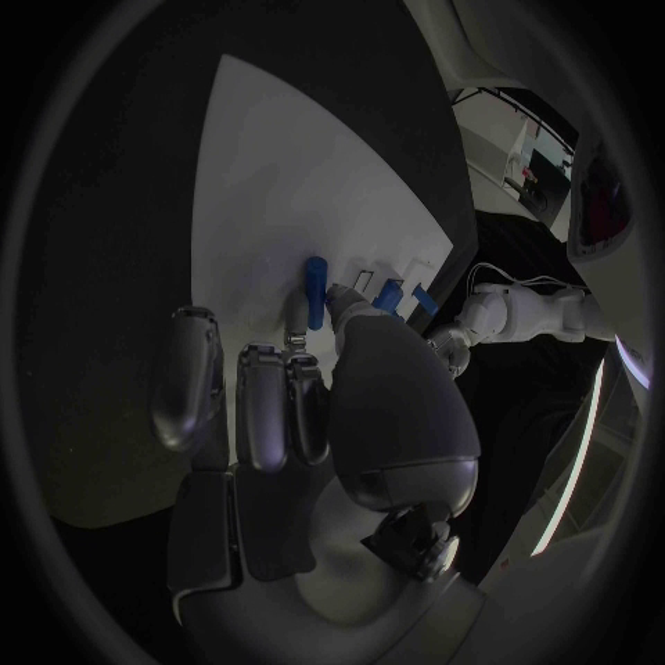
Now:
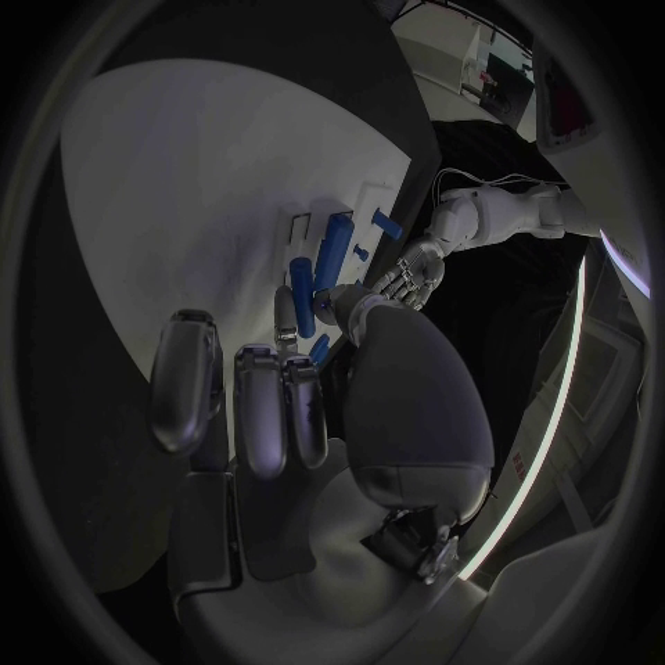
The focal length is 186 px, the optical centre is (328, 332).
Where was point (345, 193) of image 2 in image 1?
[396, 262]
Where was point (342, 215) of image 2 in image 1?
[395, 282]
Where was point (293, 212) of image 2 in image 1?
[361, 267]
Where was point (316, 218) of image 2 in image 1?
[376, 277]
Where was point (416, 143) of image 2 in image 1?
[460, 231]
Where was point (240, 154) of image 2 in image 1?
[338, 205]
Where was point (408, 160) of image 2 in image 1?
[450, 245]
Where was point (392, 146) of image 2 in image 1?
[441, 231]
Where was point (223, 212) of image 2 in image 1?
[313, 245]
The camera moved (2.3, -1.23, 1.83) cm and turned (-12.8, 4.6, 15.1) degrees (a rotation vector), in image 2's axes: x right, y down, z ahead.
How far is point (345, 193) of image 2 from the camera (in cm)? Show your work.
Same point in image 1: (396, 262)
Lens distortion: too large to triangulate
Estimated depth ≈ 16.3 cm
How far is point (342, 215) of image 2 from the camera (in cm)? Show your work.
Same point in image 1: (395, 282)
Lens distortion: too large to triangulate
Estimated depth ≈ 14.5 cm
